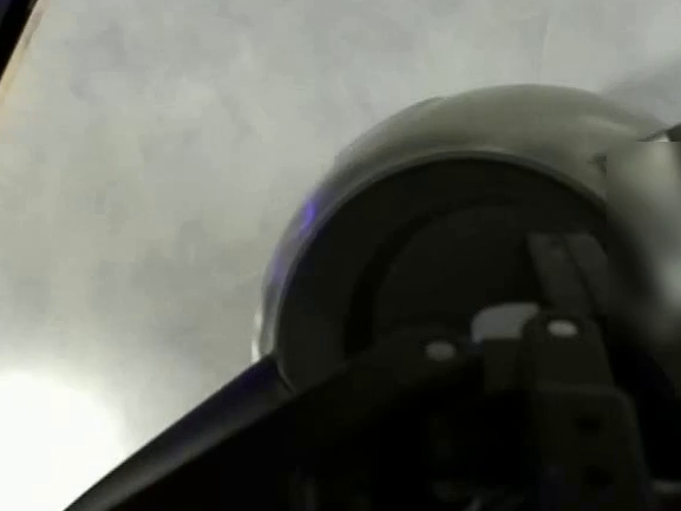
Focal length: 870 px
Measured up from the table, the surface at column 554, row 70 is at 0 mm.
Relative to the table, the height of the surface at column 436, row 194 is 231 mm.
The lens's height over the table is 401 mm.
